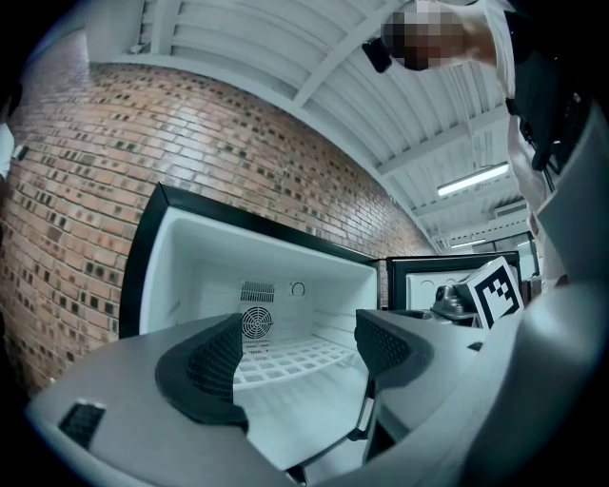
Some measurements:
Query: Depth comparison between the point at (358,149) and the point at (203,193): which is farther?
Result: The point at (358,149).
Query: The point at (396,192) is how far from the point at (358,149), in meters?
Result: 1.07 meters.
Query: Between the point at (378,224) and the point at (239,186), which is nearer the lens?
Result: The point at (239,186).
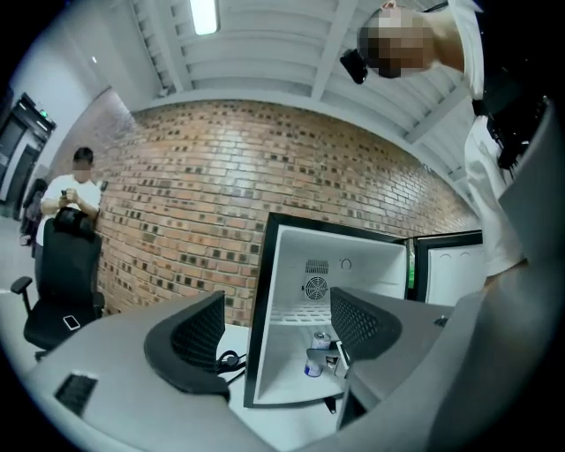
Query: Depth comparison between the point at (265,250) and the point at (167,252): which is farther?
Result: The point at (167,252).
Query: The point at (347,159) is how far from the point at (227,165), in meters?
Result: 0.93 meters.
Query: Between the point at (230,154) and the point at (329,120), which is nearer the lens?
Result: The point at (230,154).
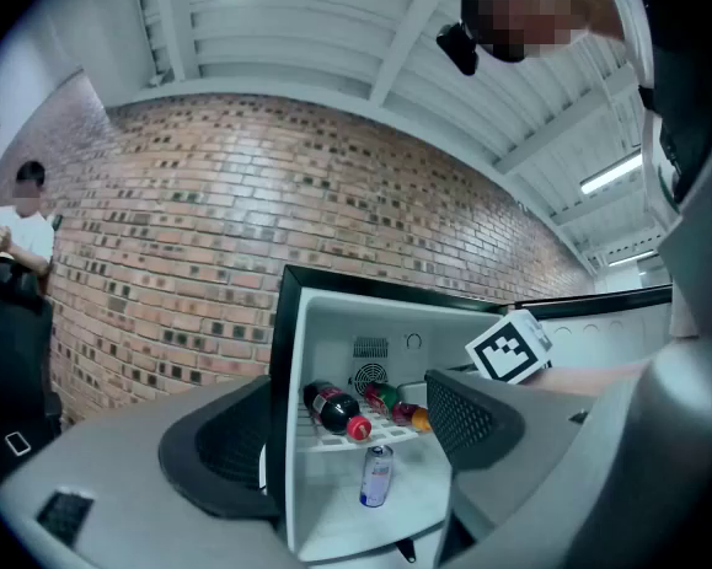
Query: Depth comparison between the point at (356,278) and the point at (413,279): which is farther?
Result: The point at (413,279).
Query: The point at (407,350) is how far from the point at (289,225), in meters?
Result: 0.62 meters.
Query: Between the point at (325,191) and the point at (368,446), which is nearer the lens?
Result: The point at (368,446).
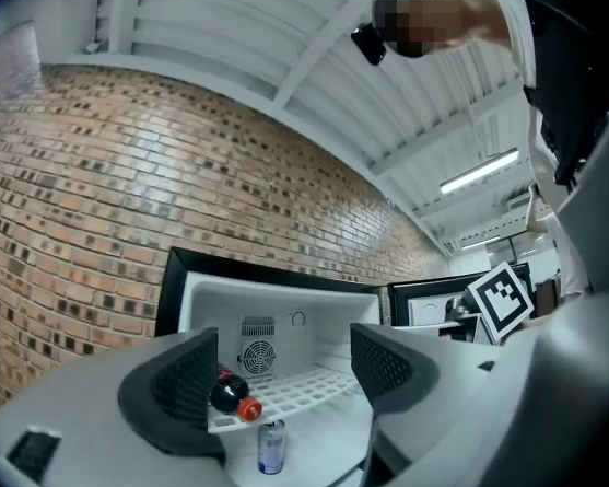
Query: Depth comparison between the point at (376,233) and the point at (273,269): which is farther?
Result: The point at (376,233).
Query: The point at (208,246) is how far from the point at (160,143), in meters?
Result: 0.58 meters.
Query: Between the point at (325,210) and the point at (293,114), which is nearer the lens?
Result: The point at (325,210).
